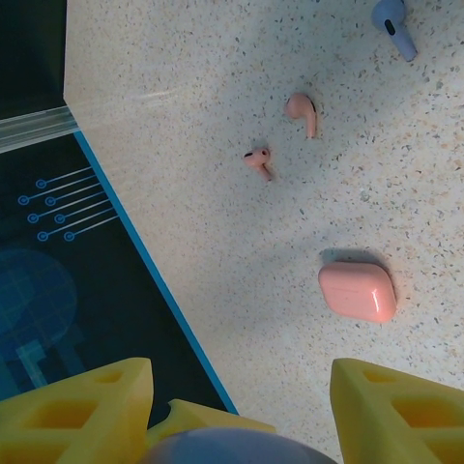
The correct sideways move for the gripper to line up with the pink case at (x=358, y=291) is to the right.
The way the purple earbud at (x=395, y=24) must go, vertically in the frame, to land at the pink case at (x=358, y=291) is down.
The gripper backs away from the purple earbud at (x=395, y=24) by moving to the left.
